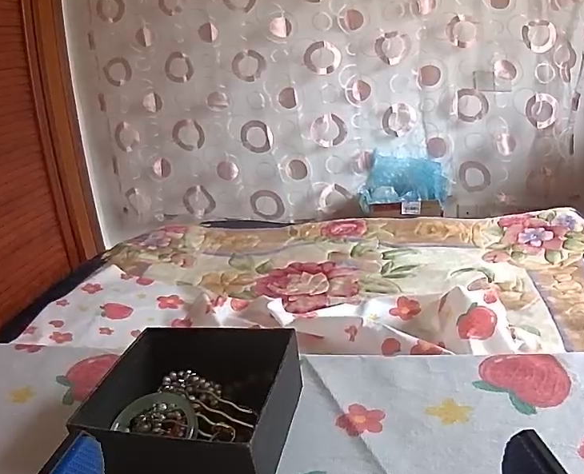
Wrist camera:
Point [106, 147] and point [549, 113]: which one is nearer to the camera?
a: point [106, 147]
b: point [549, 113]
b
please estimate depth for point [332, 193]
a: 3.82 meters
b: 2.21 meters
b
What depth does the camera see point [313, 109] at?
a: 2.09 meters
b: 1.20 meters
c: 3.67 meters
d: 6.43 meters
a
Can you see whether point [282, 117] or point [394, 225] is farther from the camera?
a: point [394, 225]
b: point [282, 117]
b
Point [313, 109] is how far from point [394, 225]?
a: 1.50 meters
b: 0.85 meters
b
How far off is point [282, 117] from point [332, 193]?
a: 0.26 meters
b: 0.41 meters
b
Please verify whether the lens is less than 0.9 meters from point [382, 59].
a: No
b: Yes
a
